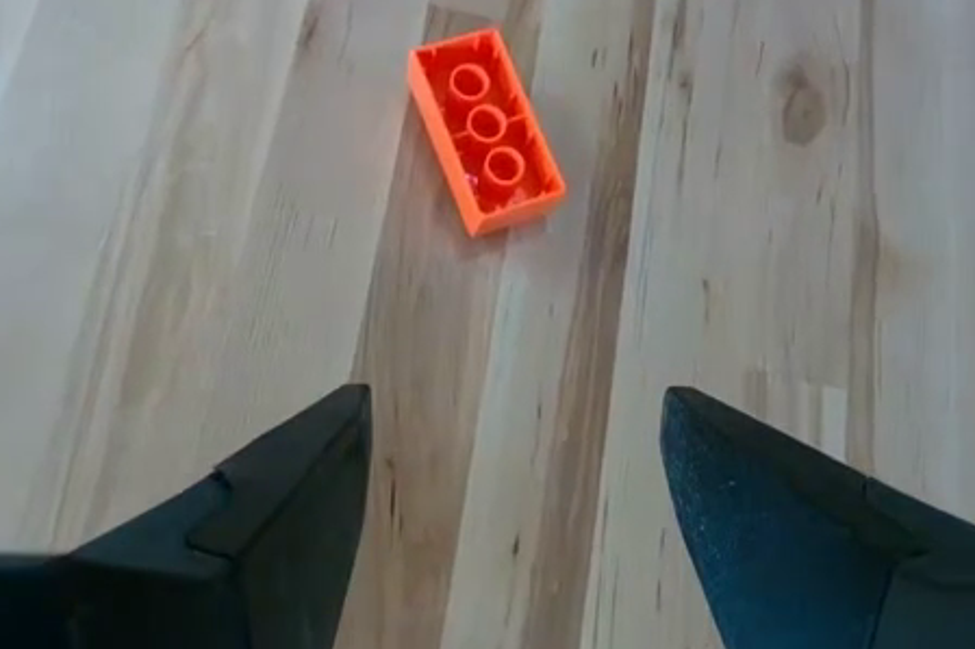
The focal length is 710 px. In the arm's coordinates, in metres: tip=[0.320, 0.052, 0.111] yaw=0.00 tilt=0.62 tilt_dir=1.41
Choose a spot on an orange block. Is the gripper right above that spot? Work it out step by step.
Orange block: at (487, 103)
Where the gripper would land: (452, 456)
Offset right in the picture ~ 0.010 m
Offset up in the picture ~ 0.119 m
Picture right, in the arm's axes = (cos(yaw), sin(yaw)) = (cos(0.00), sin(0.00)) = (1.000, 0.000)
Picture up, in the arm's axes = (-sin(yaw), cos(yaw)) = (0.000, 1.000)
Move = offset right * picture right + offset up * picture up = 0.010 * (1.000, 0.000) + 0.119 * (0.000, 1.000) = (0.010, 0.119) m
Goal = tip + move = (0.320, 0.052) + (0.010, 0.119) = (0.330, 0.171) m
Distance to move = sqrt(0.010**2 + 0.119**2) = 0.119 m
Lined up (within 0.02 m)? 0.119 >= 0.02, so no
